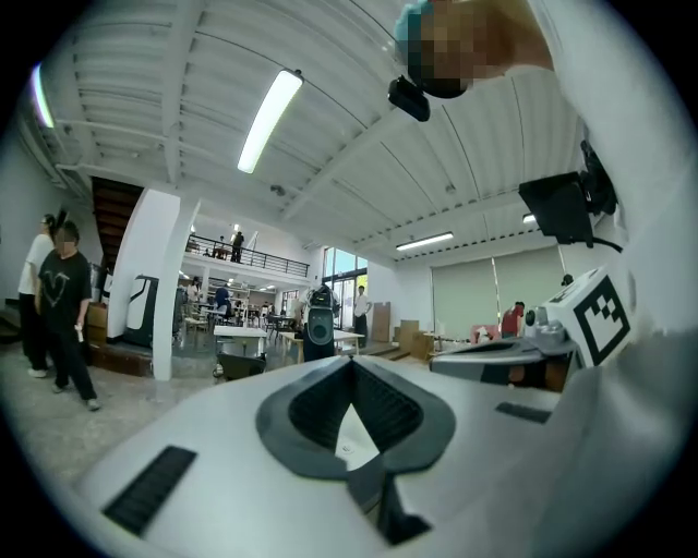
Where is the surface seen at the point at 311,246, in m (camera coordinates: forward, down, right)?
(4.597, -0.926, -1.095)

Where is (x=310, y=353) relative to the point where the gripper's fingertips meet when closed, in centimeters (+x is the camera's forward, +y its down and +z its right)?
(155.0, 74.9, -43.1)

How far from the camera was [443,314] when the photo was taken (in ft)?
11.927

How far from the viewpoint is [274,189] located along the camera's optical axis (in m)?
1.569

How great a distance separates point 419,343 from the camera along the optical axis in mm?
3562

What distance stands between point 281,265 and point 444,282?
4264 mm

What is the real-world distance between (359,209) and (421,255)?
7.851 feet

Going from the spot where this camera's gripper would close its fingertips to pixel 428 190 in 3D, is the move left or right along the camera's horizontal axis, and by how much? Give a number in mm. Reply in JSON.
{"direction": "right", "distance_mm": 1007}

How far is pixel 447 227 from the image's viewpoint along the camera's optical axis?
8.835 ft

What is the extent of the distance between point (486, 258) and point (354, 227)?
10.011ft

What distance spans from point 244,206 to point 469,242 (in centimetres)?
441.0

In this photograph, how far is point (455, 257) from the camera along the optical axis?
3.489 metres

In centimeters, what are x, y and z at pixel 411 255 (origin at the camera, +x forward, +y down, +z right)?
(411.0, -61.4, 160.9)

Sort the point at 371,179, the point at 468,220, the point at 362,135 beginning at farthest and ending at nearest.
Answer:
the point at 468,220
the point at 371,179
the point at 362,135

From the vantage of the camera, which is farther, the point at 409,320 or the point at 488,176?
the point at 409,320

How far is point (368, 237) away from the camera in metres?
3.335

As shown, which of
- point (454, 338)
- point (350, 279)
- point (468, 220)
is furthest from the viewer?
point (350, 279)

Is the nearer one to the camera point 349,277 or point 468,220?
point 468,220

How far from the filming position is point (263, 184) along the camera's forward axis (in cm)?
187.2

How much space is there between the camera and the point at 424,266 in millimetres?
3958

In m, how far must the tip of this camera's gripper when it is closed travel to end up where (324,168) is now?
2.006

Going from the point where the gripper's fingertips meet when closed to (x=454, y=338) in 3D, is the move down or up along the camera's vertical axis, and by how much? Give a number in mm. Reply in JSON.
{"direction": "down", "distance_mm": 1334}

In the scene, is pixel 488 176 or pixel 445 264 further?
pixel 445 264

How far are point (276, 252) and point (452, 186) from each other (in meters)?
4.198

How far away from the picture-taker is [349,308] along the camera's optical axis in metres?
4.456

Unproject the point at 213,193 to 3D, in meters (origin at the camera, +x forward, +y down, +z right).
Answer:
(1.763, -1.202, -1.906)

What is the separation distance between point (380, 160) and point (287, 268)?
3533 mm
